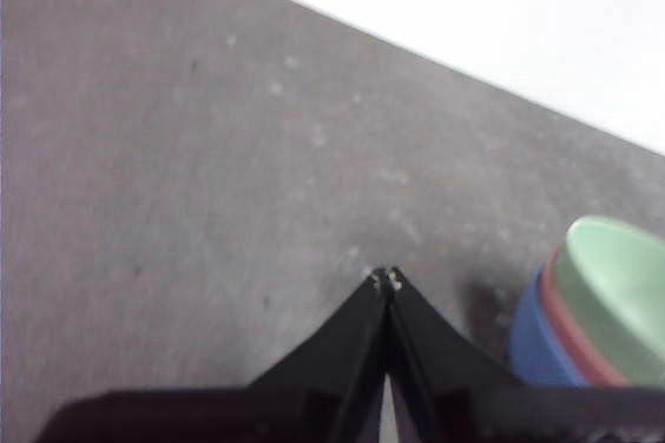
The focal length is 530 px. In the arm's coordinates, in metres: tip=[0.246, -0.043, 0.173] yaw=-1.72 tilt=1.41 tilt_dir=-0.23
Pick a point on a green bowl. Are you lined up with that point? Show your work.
Green bowl: pixel (654, 301)
Going straight down, the gripper lands: below the image
Error right in the image ≈ 0.260 m
Error up in the image ≈ 0.191 m
Image right, in the arm's axes = (cos(yaw), sin(yaw)) = (cos(-1.72), sin(-1.72)) = (-0.149, -0.989)
Image up, in the arm's axes = (-sin(yaw), cos(yaw)) = (0.989, -0.149)
Move = error right × image right + error up × image up = 0.260 × (-0.149, -0.989) + 0.191 × (0.989, -0.149) = (0.150, -0.286) m
Target = tip + move = (0.246, -0.043) + (0.150, -0.286) = (0.396, -0.329) m
Length of the move = √(0.150² + (-0.286)²) = 0.323 m
Lined up (within 0.02 m)? 0.323 ≥ 0.02, so no
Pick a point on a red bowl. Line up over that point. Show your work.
Red bowl: pixel (574, 329)
Going straight down, the gripper lands: below the image
Error right in the image ≈ 0.142 m
Error up in the image ≈ 0.099 m
Image right, in the arm's axes = (cos(yaw), sin(yaw)) = (cos(-1.72), sin(-1.72)) = (-0.149, -0.989)
Image up, in the arm's axes = (-sin(yaw), cos(yaw)) = (0.989, -0.149)
Move = error right × image right + error up × image up = 0.142 × (-0.149, -0.989) + 0.099 × (0.989, -0.149) = (0.077, -0.155) m
Target = tip + move = (0.246, -0.043) + (0.077, -0.155) = (0.323, -0.198) m
Length of the move = √(0.077² + (-0.155)²) = 0.173 m
Already lined up (within 0.02 m)? 0.173 ≥ 0.02, so no
